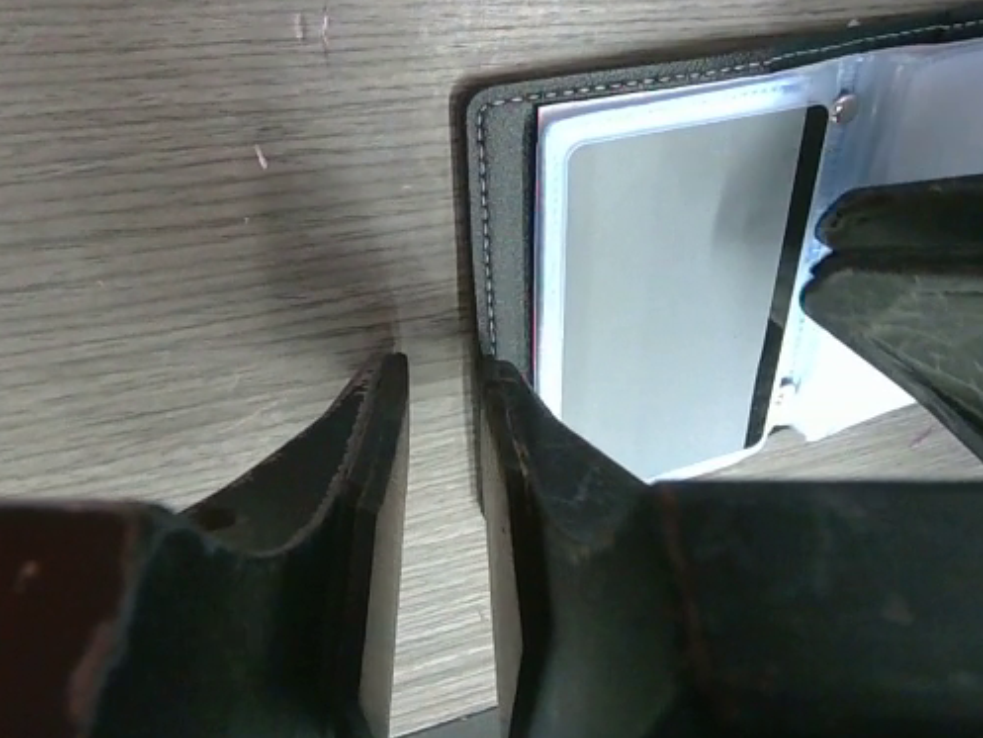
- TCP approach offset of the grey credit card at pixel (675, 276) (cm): 2
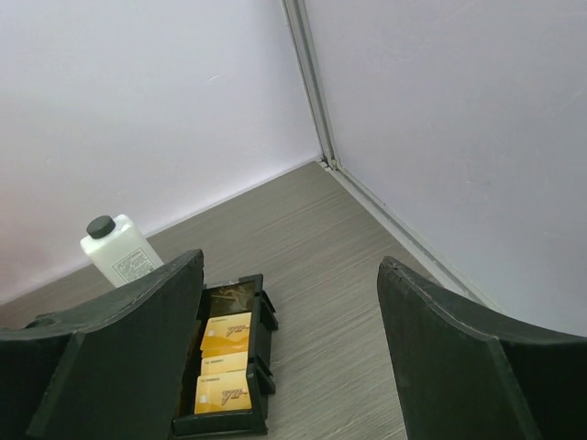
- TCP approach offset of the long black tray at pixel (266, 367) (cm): 5
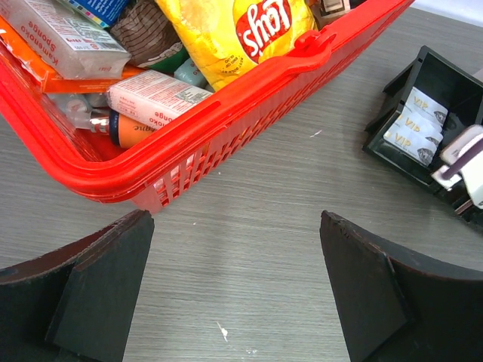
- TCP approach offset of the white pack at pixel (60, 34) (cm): 17
